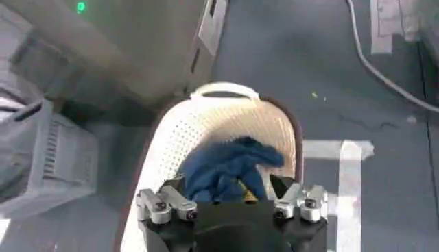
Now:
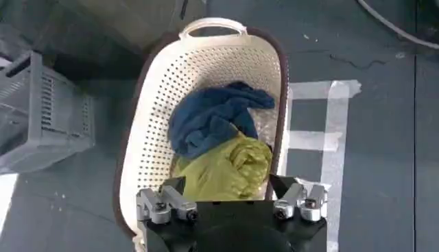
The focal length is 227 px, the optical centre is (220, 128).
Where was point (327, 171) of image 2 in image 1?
[343, 240]
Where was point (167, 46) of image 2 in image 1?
[178, 104]
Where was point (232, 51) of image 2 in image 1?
[242, 112]
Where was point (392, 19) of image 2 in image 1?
[399, 83]
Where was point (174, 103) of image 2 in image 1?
[182, 155]
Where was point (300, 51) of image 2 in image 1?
[309, 108]
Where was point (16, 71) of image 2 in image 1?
[25, 116]
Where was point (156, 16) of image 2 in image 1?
[168, 71]
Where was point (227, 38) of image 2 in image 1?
[238, 101]
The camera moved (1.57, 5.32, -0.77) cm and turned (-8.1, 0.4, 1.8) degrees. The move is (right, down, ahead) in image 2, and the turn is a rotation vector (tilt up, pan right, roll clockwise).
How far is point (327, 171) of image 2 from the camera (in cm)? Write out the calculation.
Match in image 1: (343, 240)
Lens distortion: small
Without the rotation = (343, 240) rotated by (8.1, -0.4, -1.8) degrees = (337, 199)
Parallax in y = 199 - 171 = 28 px
Pixels from centre = 199 - 128 = 71 px
Depth = (focal length * move down - pixels from centre * move ahead) / parallax = (227 * 5.32 - 71 * (-0.77)) / 28 = (1207.64 - (-54.67)) / 28 = 1262.31 / 28 = 45.1 cm
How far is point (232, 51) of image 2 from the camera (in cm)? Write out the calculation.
Match in image 1: (242, 112)
Lens distortion: small
Without the rotation = (242, 112) rotated by (8.1, -0.4, -1.8) degrees = (240, 79)
Parallax in y = 79 - 51 = 28 px
Pixels from centre = 79 - 128 = -49 px
Depth = (focal length * move down - pixels from centre * move ahead) / parallax = (227 * 5.32 - (-49) * (-0.77)) / 28 = (1207.64 - 37.73) / 28 = 1169.91 / 28 = 41.8 cm
